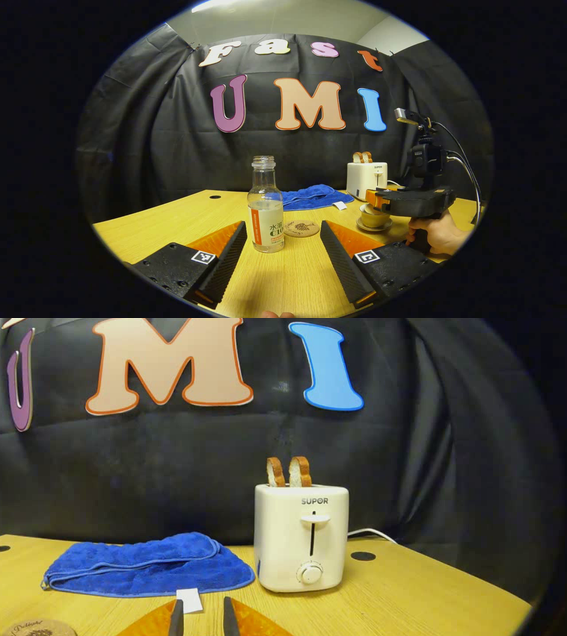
Q: Guess how far the surface at [158, 527] is from the lens. Measure in cm. No need to be exact. Number only.
A: 49
Q: What's the depth of the surface at [143, 606] in this frame (cm)? No need to be exact. Number only.
A: 22
Q: Which would the camera see as farther away: the surface at [403, 500] or the surface at [249, 596]?
A: surface at [403, 500]
Q: Need depth of the surface at [108, 381] from the camera. Measure in cm. No need to be exact. Number only.
A: 43
Q: Distance, the surface at [403, 500] to the surface at [135, 465] (cm)? No need to be exact. Number only.
A: 74
Q: What's the camera's distance to the surface at [91, 471] (cm)? No need to be exact. Number only.
A: 42
Q: From where this photo was taken, how far away is the surface at [135, 465] (cm)? No need to be exact. Number only.
A: 46
